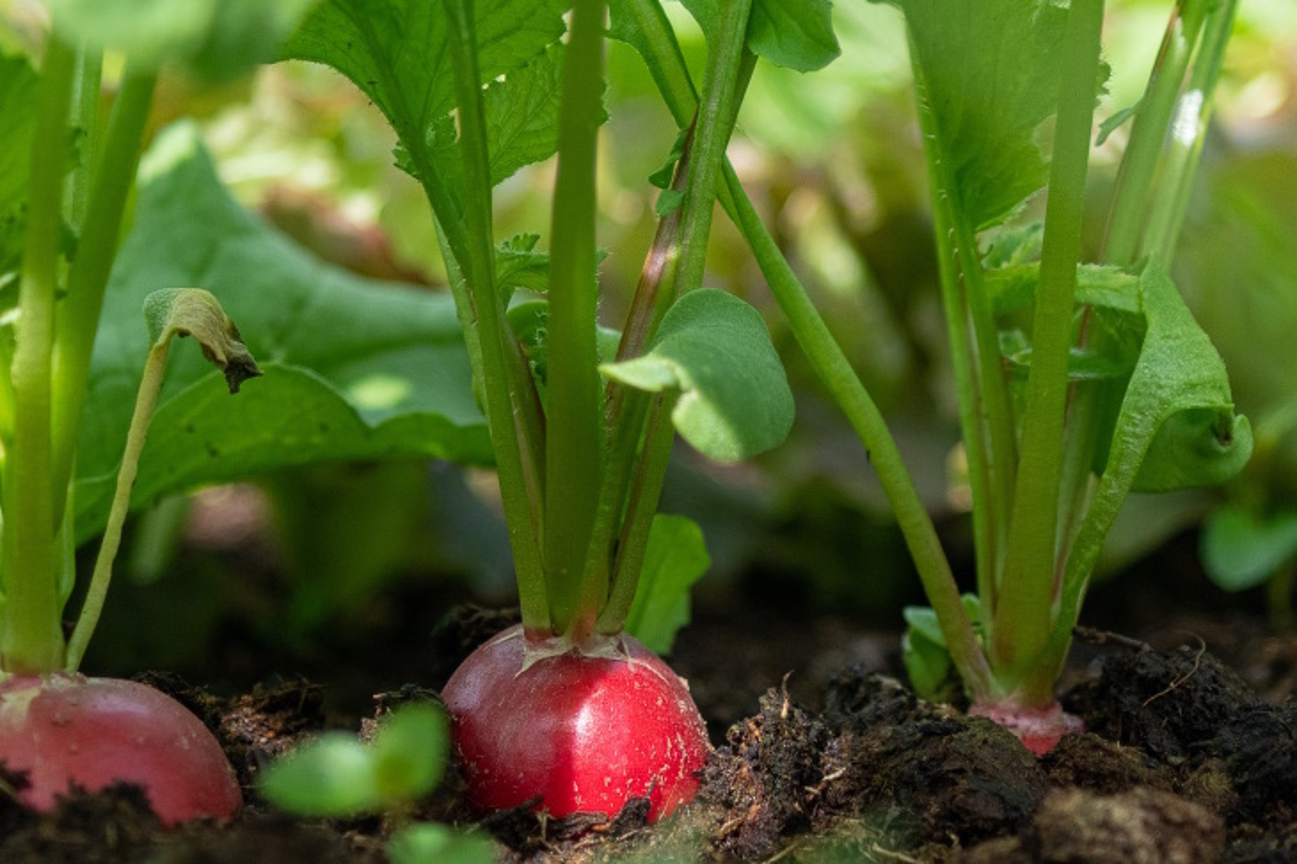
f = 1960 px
Tell me the depth offset from point <1136, 690> to the sunlit leaf near <295, 336>.
a: 0.138 m
b: 0.096 m
Answer: b
Let me know the depth of the plant base near <1033, 724>.
a: 0.109 m
b: 0.486 m
c: 0.230 m
Answer: c
how much farther is point <1184, 438> compared to the curled leaf near <716, 376>
a: 0.148 m
b: 0.063 m
c: 0.096 m
d: 0.041 m
Answer: d
What is the distance between the curled leaf near <716, 376> and the radish near <574, 726>, measured point to point?
a: 0.044 m
b: 0.167 m
c: 0.323 m
d: 0.086 m
Answer: a
The radish near <574, 726> is how far from the camera?
a: 0.336 m
b: 0.206 m
c: 0.126 m
d: 0.077 m
Answer: b
I'd like to know which is nearer the camera: point <107, 648> or point <1029, 54>.
a: point <1029, 54>
b: point <107, 648>
Answer: a
what depth is the leaf stem near <963, 360> at
a: 0.164 m
b: 0.243 m
Answer: b
Find the real distance, not the image one, between the plant base near <1033, 724> and the leaf stem near <963, 360>.
a: 0.092 m
b: 0.186 m
c: 0.046 m
Answer: c
